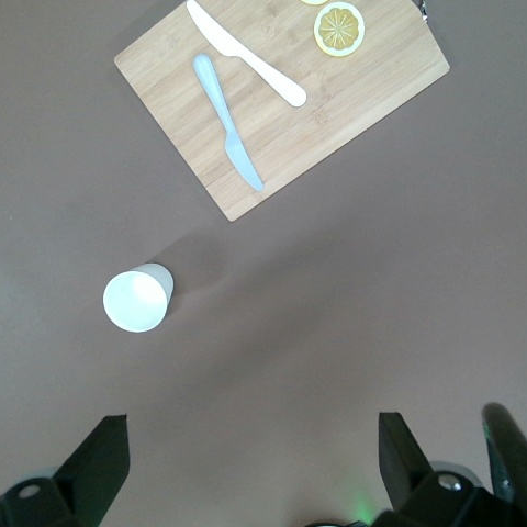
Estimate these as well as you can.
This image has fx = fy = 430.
Starting from the centre of the picture, which direction leads away from the cup, right or left? -> Right
If this photo were printed mirror-reversed across a two-page spread, which page would the cup be on, right or left? -> Right
To set a sponge in the opposite half of the image from the part of the wooden cutting board at 352,90, should the robot put it in the right or left half? -> Left
